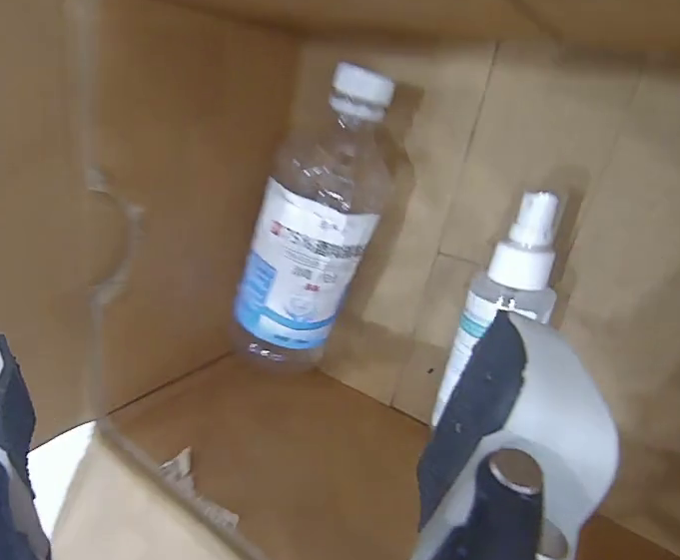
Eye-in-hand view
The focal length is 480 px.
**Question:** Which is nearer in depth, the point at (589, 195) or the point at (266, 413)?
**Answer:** The point at (589, 195)

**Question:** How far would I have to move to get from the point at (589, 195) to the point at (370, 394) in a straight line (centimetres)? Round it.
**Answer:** 17 cm

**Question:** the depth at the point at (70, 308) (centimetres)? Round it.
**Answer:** 21 cm

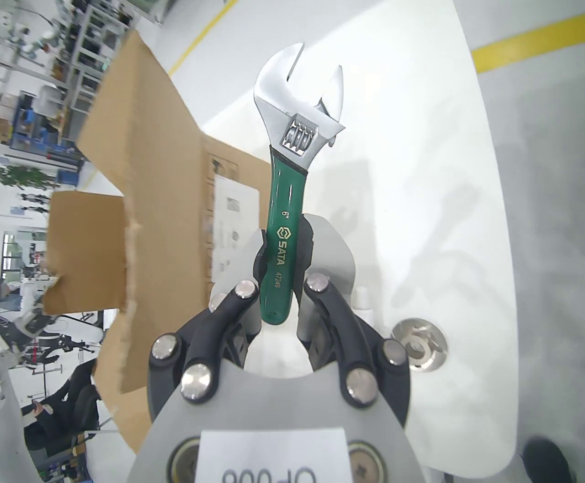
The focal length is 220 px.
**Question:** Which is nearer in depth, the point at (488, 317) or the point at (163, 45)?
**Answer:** The point at (488, 317)

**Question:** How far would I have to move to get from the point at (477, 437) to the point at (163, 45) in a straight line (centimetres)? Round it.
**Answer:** 381 cm

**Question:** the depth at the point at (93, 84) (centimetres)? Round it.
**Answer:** 335 cm

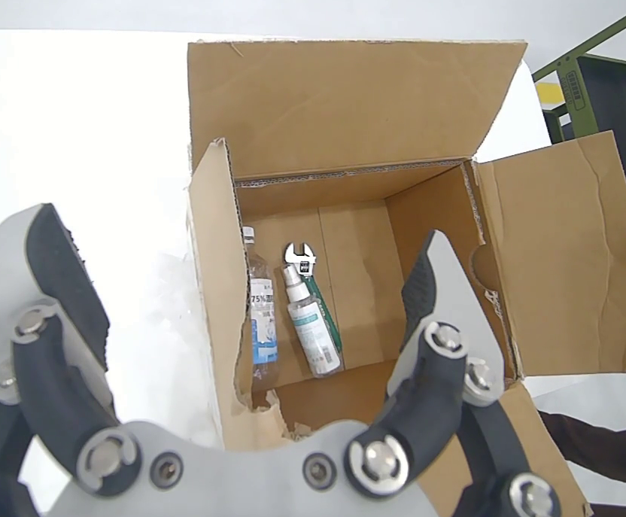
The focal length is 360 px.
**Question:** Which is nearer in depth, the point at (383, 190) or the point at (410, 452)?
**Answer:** The point at (410, 452)

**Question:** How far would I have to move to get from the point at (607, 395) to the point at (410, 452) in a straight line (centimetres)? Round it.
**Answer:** 193 cm

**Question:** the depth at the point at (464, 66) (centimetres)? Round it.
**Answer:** 31 cm

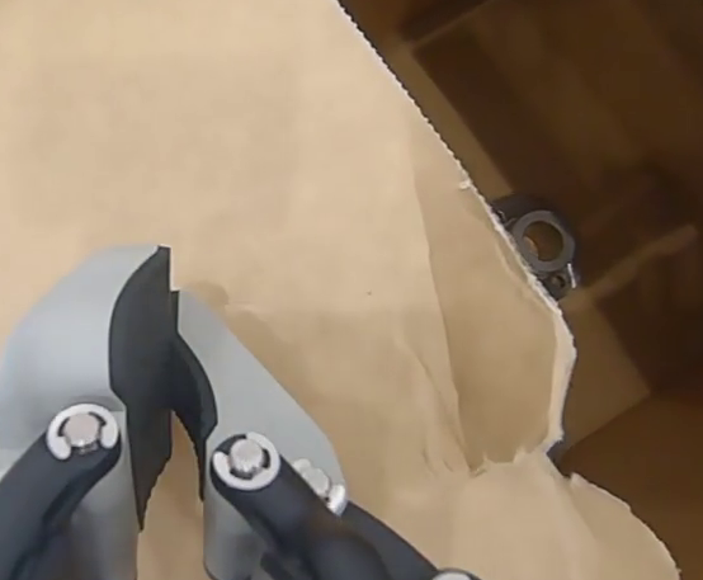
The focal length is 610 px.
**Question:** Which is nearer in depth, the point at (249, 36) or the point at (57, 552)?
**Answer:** The point at (57, 552)

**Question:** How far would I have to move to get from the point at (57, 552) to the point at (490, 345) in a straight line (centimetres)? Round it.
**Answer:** 10 cm

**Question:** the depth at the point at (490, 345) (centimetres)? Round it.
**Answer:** 15 cm

